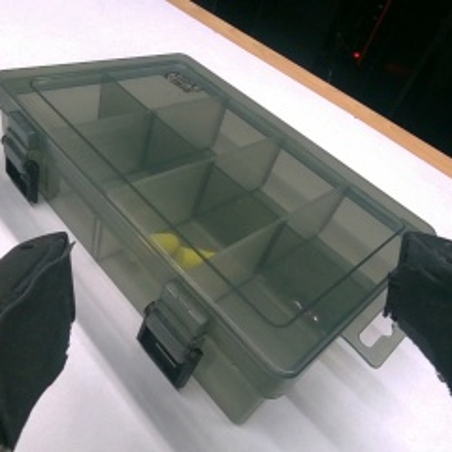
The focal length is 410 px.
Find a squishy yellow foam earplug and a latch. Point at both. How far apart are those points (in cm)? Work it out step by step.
Squishy yellow foam earplug: pixel (166, 240), depth ≈ 15.2 cm
Latch: pixel (176, 321), depth ≈ 14.3 cm
Difference across the image ≈ 2.8 cm
Depth difference = 15.2 − 14.3 = 0.9 cm
Straight-line distance = √(difference across the image² + depth difference²) = √(2.8² + 0.9²) = 2.9 cm
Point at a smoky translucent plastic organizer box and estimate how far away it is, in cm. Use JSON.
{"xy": [174, 144], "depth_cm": 22.0}
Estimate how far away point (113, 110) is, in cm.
25.0
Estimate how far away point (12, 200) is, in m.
0.21
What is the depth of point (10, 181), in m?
0.22
